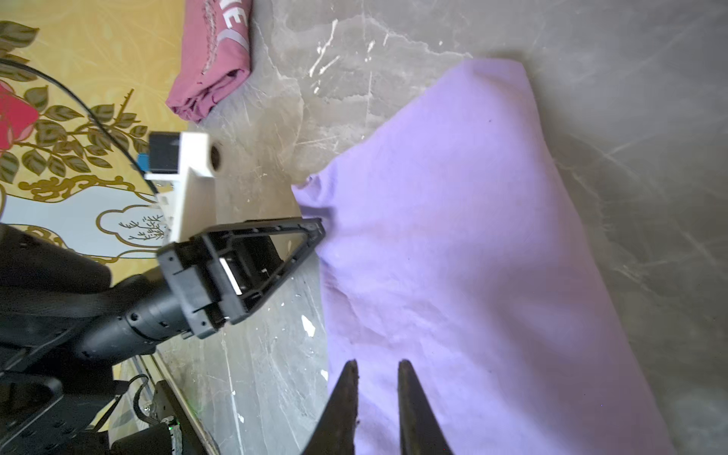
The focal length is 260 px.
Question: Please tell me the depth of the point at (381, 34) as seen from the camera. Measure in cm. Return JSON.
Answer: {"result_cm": 24.5}

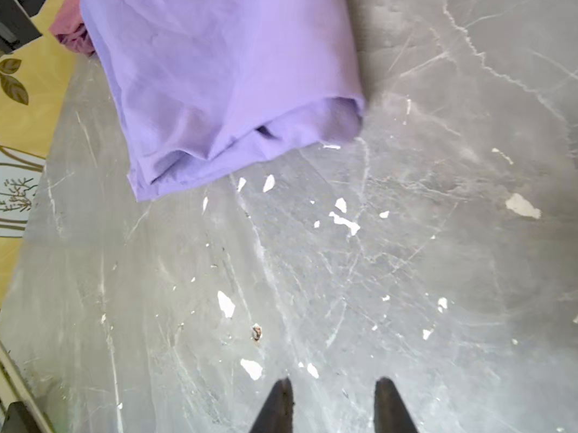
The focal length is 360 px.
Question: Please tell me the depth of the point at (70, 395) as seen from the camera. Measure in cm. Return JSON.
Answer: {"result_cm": 40.0}

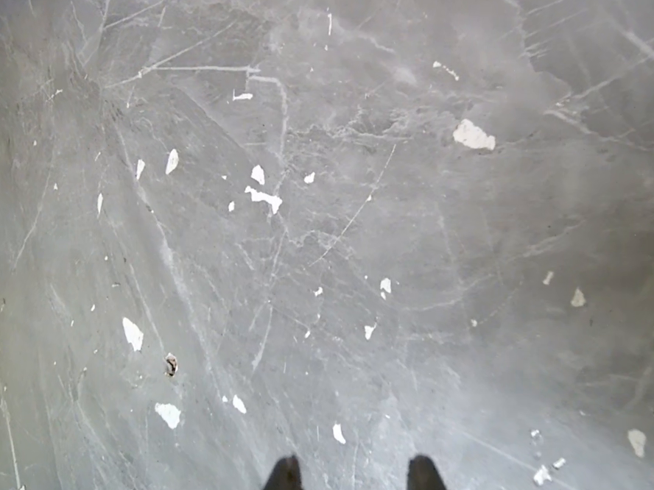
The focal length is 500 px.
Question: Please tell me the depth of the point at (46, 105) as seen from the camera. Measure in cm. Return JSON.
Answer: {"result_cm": 35.7}

